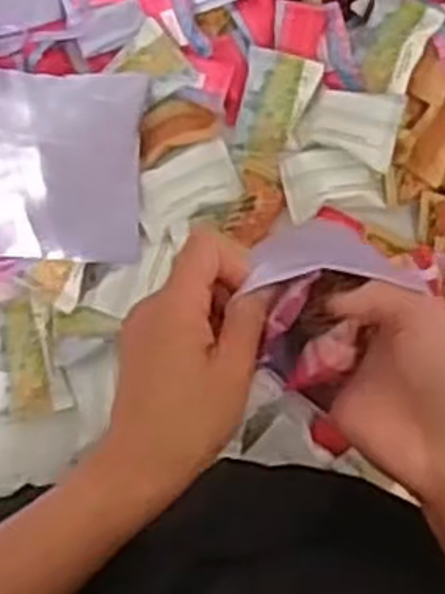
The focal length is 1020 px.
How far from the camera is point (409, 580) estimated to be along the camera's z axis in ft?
1.53

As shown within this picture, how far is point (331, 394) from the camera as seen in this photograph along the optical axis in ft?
1.67

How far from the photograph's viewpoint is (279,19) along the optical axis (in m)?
0.67

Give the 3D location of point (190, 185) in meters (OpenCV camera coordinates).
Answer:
(-0.022, -0.075, 0.681)

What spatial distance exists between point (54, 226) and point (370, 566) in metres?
0.30

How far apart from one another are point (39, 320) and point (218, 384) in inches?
9.11

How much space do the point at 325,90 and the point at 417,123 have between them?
66 mm

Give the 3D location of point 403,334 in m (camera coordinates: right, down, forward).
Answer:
(0.081, 0.016, 0.461)

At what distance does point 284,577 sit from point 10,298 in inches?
11.84

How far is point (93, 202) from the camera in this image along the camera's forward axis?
2.163 ft

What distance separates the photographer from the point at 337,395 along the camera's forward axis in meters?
0.51

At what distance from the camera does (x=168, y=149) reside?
2.228 ft

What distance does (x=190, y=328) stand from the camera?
0.47 meters

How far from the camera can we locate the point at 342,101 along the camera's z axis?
670mm

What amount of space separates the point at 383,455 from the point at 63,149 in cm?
30.6

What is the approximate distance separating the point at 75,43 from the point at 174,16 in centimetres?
7.1

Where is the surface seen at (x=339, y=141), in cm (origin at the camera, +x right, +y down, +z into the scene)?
(7.7, -10.3, 66.7)

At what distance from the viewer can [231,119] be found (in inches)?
27.10
